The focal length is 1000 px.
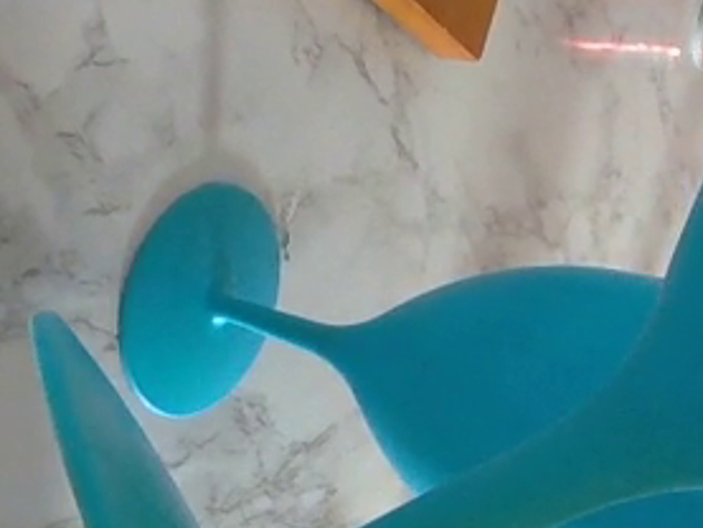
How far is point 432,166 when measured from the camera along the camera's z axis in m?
0.422

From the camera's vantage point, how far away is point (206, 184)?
300 mm

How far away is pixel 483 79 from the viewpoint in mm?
443

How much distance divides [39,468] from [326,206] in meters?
0.142

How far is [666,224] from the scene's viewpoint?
751 millimetres

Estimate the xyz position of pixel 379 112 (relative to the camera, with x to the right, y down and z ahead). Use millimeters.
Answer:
(10, -56, 375)

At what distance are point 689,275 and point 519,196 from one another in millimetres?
403

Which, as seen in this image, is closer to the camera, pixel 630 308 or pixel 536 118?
pixel 630 308

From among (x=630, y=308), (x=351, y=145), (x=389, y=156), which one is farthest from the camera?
(x=389, y=156)

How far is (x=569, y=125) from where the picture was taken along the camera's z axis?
0.540 metres

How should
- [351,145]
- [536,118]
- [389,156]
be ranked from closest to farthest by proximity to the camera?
[351,145]
[389,156]
[536,118]

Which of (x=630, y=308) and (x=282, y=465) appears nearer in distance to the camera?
(x=630, y=308)

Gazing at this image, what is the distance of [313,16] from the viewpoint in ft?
1.071

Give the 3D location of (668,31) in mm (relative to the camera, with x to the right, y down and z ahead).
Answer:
(197, -146, 650)

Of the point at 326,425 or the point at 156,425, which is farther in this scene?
the point at 326,425

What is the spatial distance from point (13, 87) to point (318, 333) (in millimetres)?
107

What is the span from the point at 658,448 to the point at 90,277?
192 millimetres

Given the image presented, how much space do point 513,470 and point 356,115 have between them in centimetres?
27.0

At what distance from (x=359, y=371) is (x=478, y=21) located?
0.174 meters

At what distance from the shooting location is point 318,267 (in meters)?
0.365

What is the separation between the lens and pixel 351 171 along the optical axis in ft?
1.209

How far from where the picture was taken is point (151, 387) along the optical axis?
0.293 meters

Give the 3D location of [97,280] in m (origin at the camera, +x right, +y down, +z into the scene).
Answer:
(-0.070, 0.005, 0.269)
